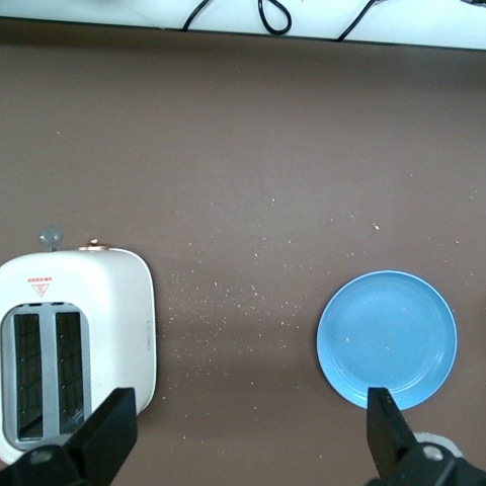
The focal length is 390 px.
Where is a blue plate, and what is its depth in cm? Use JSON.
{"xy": [388, 328], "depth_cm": 56.3}
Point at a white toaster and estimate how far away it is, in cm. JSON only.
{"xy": [70, 321], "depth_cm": 41.1}
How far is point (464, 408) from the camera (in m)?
0.575
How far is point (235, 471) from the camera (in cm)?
56.0
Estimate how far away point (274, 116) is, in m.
0.565
